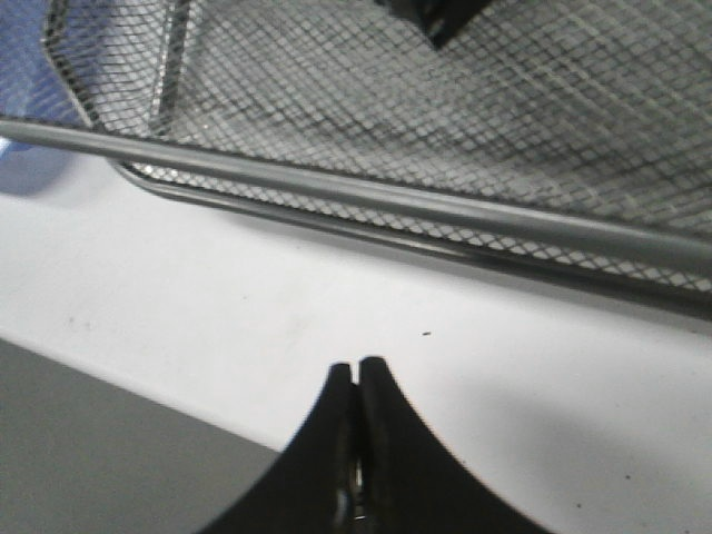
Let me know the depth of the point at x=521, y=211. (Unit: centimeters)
About 9.7 centimeters.

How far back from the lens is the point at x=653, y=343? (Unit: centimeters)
That's 18.0 centimeters.

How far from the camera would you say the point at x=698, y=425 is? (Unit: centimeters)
The camera is 17.3 centimeters from the point at x=698, y=425.

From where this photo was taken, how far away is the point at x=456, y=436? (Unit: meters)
It's about 0.199 meters away.

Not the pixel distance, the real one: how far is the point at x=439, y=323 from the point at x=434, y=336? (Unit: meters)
About 0.005 meters, straight-line.

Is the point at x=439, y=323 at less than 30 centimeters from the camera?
Yep

